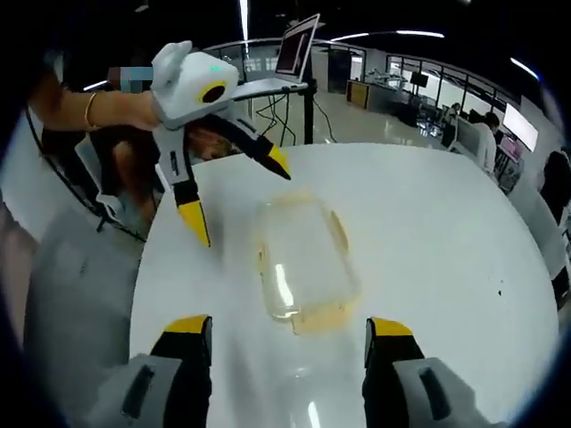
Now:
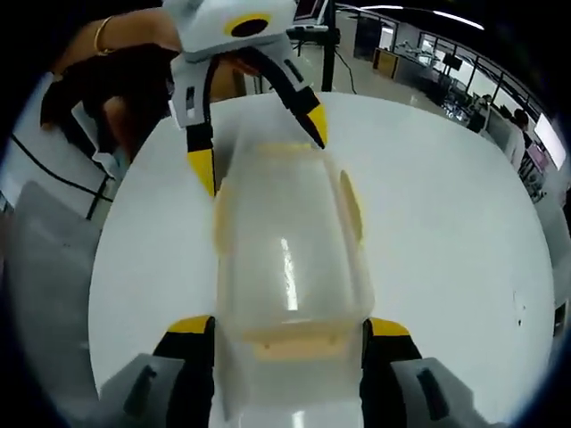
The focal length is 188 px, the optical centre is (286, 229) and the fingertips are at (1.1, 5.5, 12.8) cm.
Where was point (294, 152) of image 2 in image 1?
[294, 201]
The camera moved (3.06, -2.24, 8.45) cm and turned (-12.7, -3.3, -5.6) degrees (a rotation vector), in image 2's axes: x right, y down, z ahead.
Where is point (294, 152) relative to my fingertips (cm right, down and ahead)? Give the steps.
In image 1: (294, 201)
Lens distortion: small
Without the rotation = (294, 201) rotated by (12.7, 3.3, 5.6) degrees = (311, 158)
Shift in x = 311 − 294 = 17 px
Pixels from centre = 311 − 286 = 25 px
Depth = (focal length × move right − pixels from centre × move ahead) ÷ shift = (188 × 3.06 − 25 × 8.45) ÷ 17 = (575.28 − 211.25) ÷ 17 = 364.03 ÷ 17 = 21.4 cm
Right of the camera ≈ 1.0 cm
Down from the camera ≈ -9.4 cm
From the fingertips = (right, down, depth) − fingertips = (1.0, -9.4, 21.4) − (1.1, 5.5, 12.8) = (-0.1, -14.9, 8.6) cm
Between the fingers? no
